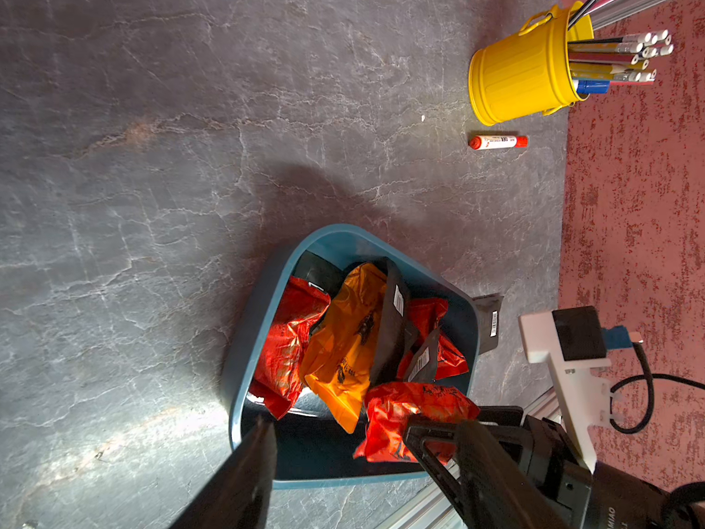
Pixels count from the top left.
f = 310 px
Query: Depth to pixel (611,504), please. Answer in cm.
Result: 17.4 cm
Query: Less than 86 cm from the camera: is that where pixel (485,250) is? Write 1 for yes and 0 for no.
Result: 1
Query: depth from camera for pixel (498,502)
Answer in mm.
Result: 72 mm
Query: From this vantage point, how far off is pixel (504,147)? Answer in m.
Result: 0.446 m
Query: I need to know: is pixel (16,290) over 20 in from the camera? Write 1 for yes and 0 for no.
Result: 0
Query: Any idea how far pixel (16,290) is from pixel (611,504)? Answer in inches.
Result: 13.6 in
